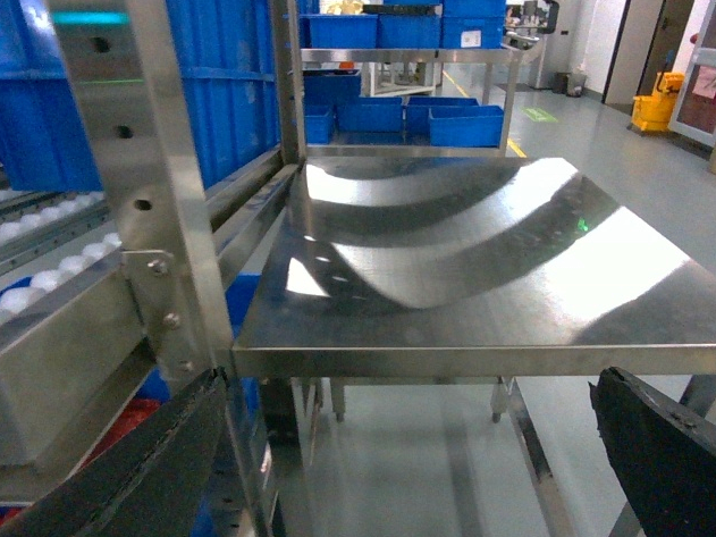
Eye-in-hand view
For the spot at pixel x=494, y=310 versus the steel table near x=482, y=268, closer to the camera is the spot at pixel x=494, y=310.
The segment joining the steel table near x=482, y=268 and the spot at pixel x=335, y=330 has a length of two hundred fifteen millimetres.
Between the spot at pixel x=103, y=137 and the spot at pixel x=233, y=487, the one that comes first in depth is the spot at pixel x=103, y=137.
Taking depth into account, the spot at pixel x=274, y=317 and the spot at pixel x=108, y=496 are four hundred twelve millimetres apart.
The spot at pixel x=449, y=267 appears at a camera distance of five hundred sixty-three millimetres.
